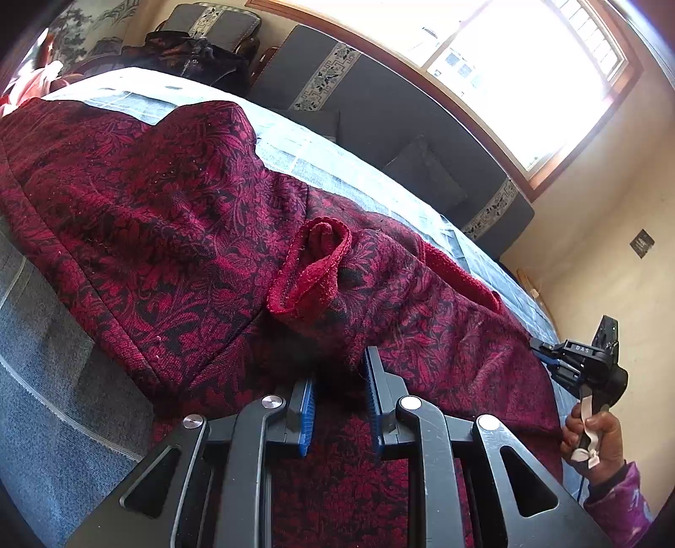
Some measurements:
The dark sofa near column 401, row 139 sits 970 mm from the camera.
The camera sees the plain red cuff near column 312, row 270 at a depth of 108 mm.
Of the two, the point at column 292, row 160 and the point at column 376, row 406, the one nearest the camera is the point at column 376, row 406.
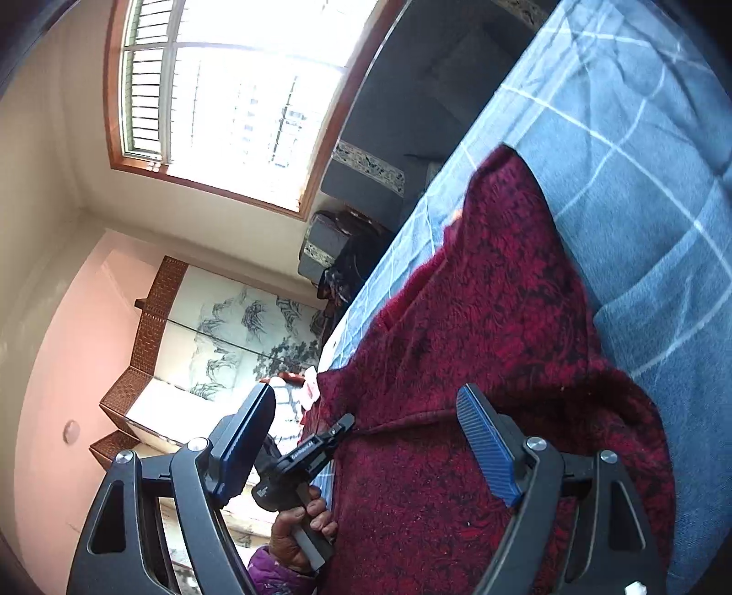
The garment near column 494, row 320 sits 160 mm from the camera.
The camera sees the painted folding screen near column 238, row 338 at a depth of 1993 mm.
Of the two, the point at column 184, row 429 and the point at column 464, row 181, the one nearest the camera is the point at column 464, row 181.
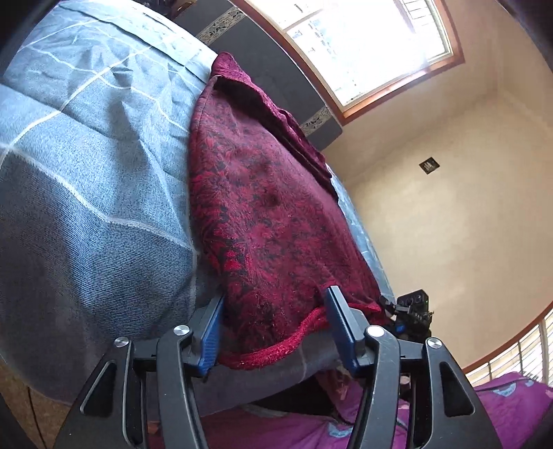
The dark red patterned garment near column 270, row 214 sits 202 mm from the camera.
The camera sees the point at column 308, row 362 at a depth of 178 mm.
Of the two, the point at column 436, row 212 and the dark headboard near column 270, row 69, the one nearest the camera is the dark headboard near column 270, row 69.
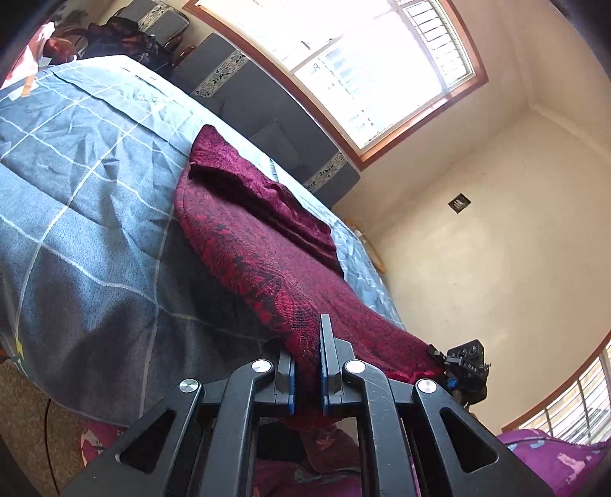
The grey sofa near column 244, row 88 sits 1117 mm from the camera.
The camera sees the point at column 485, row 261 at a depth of 1476 mm.
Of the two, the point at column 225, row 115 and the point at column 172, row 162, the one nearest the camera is the point at column 172, row 162.
